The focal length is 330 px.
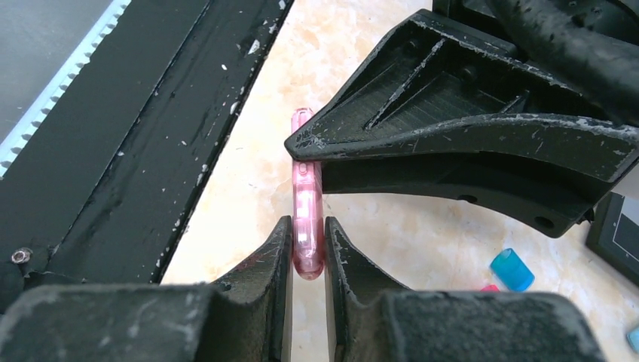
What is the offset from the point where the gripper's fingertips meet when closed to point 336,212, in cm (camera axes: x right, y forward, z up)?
(1.8, 11.8, -0.3)

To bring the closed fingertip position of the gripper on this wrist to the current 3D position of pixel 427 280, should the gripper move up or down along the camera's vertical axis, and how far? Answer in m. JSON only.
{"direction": "down", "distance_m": 0.059}

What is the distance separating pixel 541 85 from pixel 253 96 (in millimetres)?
220

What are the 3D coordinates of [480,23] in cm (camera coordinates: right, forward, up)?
(6.7, 13.5, 6.7)

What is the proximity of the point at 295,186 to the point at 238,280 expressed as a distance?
6.7 cm

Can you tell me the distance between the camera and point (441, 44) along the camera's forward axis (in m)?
0.131

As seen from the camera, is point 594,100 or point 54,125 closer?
point 594,100

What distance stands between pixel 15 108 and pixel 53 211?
8.1 centimetres

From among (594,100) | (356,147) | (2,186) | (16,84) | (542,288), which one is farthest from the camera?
(542,288)

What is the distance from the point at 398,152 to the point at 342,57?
0.216 meters

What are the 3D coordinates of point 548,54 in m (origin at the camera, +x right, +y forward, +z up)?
(0.078, 0.109, 0.044)

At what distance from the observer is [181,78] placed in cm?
26.8

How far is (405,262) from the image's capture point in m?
0.268

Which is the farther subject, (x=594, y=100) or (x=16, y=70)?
(x=16, y=70)

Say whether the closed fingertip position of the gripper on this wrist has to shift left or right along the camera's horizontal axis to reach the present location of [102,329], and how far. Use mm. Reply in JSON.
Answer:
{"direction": "left", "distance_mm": 18}

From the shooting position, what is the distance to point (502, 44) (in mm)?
121

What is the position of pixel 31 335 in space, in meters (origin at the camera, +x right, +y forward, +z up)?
(-0.028, 0.032, -0.015)

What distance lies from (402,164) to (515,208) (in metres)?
0.054

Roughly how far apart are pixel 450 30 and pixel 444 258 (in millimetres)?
200

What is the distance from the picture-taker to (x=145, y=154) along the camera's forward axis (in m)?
0.241

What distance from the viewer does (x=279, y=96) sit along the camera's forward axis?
28.8 cm

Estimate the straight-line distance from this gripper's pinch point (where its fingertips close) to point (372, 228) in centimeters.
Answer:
13.1

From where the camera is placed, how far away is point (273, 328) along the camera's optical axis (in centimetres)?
6.3

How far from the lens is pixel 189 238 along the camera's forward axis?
0.765 ft

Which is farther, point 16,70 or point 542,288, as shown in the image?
point 542,288

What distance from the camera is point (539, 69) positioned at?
0.363ft

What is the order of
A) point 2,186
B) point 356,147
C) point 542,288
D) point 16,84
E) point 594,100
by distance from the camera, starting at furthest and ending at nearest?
point 542,288, point 16,84, point 2,186, point 356,147, point 594,100
